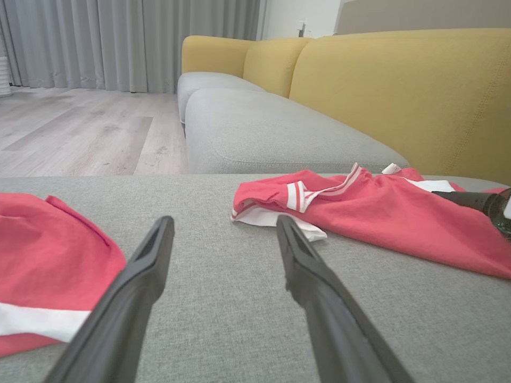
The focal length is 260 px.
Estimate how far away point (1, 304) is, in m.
0.154
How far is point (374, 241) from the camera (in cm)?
25.4
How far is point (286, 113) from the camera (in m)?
0.914
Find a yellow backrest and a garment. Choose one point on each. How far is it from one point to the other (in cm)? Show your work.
Yellow backrest: at (449, 92), depth ≈ 63.0 cm
Garment: at (380, 209), depth ≈ 28.2 cm
Gap in the image plane ≈ 48.7 cm
Depth gap = 63.0 - 28.2 = 34.8 cm
Total distance = √(gap in the image plane² + depth gap²) = √(48.7² + 34.8²) = 59.9 cm
